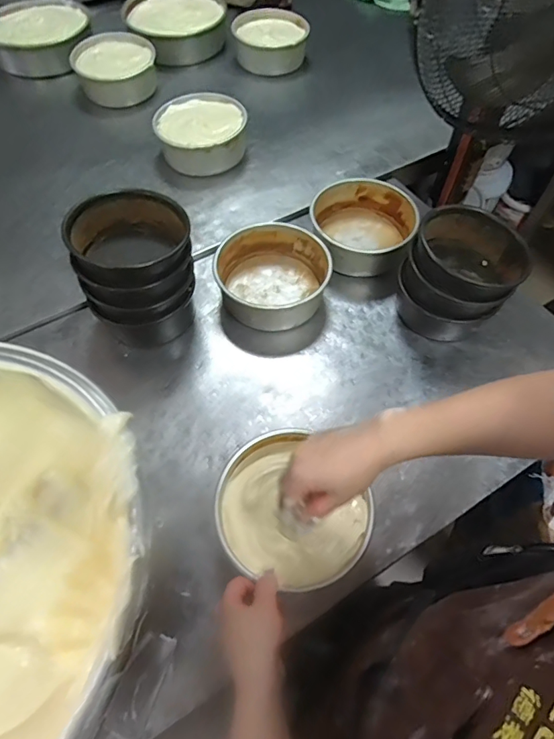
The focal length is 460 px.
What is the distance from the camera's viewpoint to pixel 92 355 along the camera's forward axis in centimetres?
75.6

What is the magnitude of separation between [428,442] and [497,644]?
18.3 cm

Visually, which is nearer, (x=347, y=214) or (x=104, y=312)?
(x=104, y=312)

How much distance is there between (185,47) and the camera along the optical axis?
1113 millimetres

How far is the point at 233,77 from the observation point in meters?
1.105

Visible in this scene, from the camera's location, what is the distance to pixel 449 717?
0.775 ft

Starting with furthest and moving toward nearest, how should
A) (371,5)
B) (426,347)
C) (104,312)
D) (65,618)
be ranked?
(371,5) → (426,347) → (104,312) → (65,618)

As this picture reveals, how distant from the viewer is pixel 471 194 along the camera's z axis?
55.32 inches

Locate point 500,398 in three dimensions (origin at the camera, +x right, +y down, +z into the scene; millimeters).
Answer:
(194, 25, 398)

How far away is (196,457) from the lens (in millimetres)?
644

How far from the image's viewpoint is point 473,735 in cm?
21.6

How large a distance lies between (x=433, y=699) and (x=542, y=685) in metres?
0.078

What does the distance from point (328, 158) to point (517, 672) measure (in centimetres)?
95.8

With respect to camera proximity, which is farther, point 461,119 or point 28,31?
point 28,31

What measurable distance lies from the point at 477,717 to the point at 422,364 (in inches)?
22.09

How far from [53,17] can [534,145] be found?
1148 mm

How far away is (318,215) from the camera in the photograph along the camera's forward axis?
87.5 cm

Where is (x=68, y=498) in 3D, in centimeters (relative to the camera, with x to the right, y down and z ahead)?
(-20.6, 12.7, 45.1)

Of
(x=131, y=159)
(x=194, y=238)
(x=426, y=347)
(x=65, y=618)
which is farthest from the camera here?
(x=131, y=159)

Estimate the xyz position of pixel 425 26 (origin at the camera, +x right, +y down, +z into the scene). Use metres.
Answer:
(0.208, -0.480, 0.641)

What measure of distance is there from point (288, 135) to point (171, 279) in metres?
0.526

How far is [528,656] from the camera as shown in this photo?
0.747ft

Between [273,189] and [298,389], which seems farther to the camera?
[273,189]
